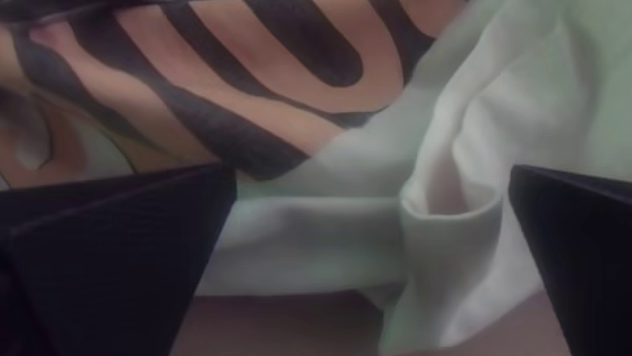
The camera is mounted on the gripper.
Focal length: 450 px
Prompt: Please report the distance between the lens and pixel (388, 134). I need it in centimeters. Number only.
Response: 12.2

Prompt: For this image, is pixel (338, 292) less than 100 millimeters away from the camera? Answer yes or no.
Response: no

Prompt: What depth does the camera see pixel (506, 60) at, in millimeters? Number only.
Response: 122

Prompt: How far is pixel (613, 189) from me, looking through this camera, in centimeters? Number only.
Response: 6.6

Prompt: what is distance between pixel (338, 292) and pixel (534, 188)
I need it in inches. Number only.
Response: 3.4

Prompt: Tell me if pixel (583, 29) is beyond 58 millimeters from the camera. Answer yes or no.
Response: yes

